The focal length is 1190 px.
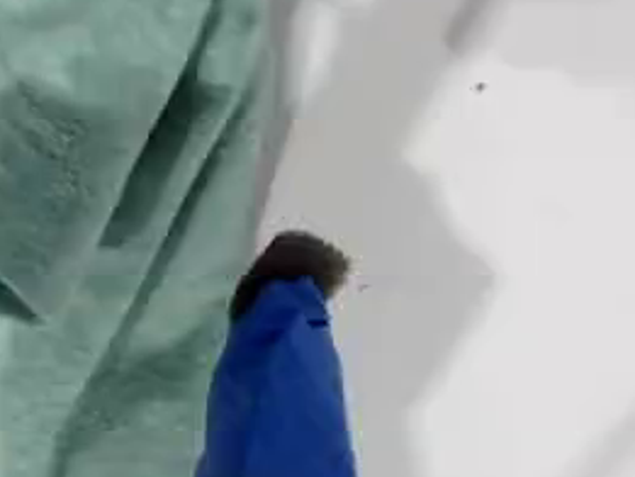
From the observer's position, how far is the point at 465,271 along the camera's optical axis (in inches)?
8.83

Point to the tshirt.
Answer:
(30, 62)

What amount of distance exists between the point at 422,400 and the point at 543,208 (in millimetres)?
43

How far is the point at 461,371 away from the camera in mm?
228

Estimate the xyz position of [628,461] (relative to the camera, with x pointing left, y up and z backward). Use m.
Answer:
(-0.058, -0.041, -0.223)

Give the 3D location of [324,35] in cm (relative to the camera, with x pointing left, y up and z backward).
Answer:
(-0.1, 3.7, -22.3)

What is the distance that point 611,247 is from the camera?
0.714 feet

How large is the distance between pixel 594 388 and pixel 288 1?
0.297 ft

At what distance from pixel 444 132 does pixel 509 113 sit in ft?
0.039

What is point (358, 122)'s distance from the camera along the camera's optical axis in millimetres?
224

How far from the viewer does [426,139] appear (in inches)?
8.73

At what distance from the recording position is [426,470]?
9.17 inches

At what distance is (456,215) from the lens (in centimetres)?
22.3

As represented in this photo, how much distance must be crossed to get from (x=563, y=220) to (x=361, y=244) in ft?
0.121

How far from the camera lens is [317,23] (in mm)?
223
